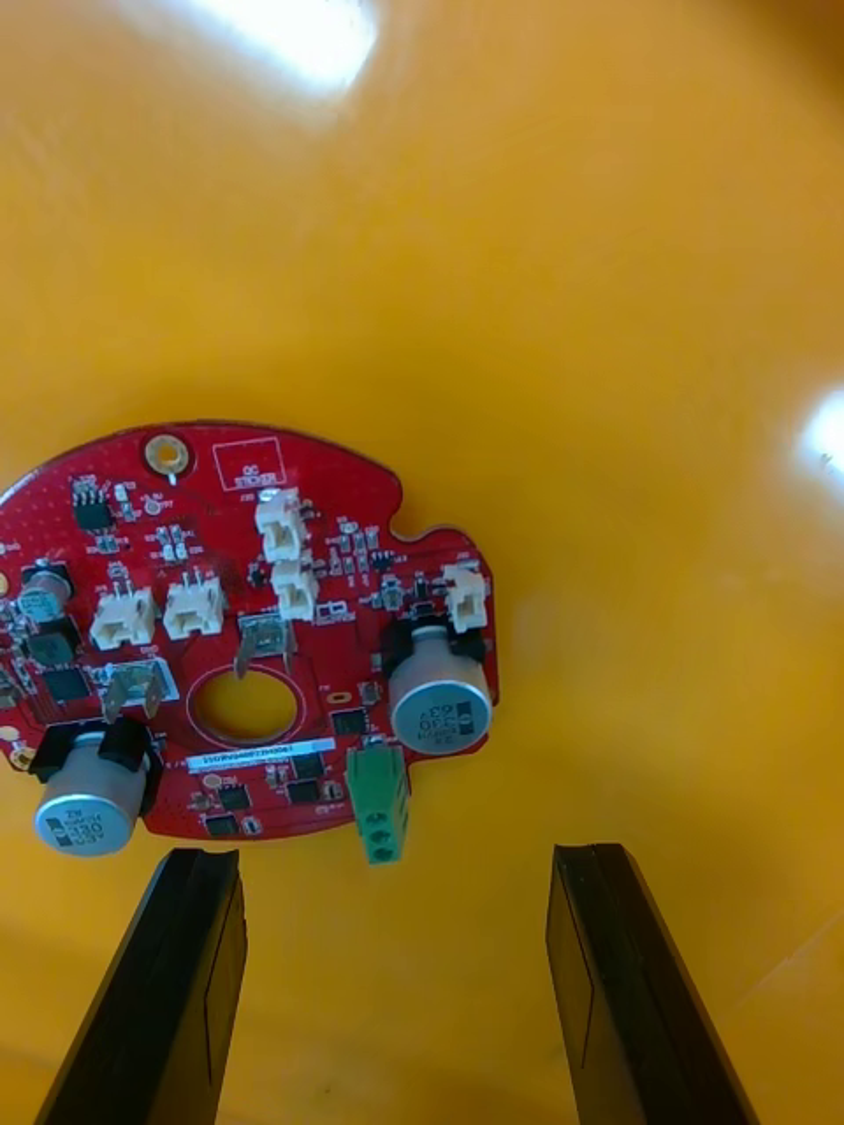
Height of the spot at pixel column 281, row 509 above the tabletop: 0.02 m
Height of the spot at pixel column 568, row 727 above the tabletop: 0.00 m
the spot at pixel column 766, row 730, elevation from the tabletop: 0.00 m
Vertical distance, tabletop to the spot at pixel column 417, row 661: 0.02 m
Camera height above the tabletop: 0.11 m
